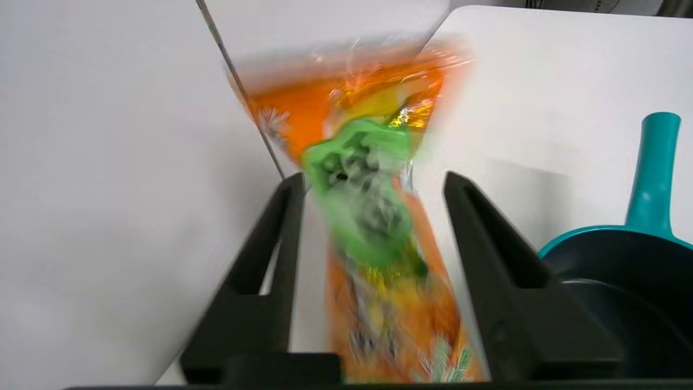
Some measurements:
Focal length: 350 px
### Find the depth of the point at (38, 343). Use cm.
29.3 centimetres

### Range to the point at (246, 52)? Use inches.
18.3 inches

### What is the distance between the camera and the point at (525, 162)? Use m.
0.331 metres

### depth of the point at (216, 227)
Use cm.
32.9 centimetres

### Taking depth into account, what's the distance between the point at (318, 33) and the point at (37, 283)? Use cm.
42.5 centimetres

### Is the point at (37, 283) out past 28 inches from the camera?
no

